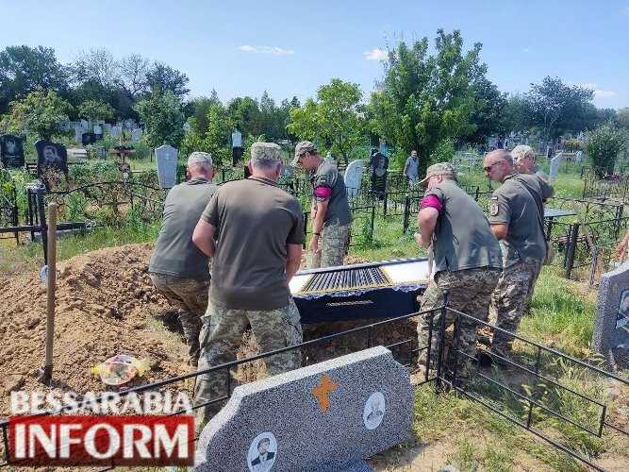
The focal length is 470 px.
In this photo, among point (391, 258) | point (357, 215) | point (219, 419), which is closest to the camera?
point (219, 419)

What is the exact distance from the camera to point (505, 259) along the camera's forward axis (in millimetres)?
3998

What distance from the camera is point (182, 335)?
472 cm

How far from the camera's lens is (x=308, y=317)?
4.02 meters

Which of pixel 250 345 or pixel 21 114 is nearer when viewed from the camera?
pixel 250 345

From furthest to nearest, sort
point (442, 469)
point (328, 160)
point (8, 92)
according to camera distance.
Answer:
point (8, 92) > point (328, 160) > point (442, 469)

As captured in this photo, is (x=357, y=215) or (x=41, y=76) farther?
(x=41, y=76)

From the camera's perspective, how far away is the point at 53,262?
304 cm

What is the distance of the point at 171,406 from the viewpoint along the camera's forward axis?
3168 mm

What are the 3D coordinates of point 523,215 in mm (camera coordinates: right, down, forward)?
(1718, -166, 3861)

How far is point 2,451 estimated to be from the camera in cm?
269

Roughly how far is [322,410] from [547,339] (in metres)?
3.01

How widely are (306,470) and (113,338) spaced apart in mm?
2189

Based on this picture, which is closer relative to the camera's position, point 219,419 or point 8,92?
point 219,419

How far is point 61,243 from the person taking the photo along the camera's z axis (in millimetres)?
7113

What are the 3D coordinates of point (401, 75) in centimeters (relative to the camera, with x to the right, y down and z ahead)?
(291, -537, 1580)

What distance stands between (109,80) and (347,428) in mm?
61182

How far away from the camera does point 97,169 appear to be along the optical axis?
14.6m

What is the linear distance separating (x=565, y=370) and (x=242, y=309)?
276 cm

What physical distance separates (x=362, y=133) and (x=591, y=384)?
20673 mm

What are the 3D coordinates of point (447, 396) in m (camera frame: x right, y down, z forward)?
(0.94, 1.13, 3.33)

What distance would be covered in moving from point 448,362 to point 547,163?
27.4 metres

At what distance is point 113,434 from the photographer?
265 cm
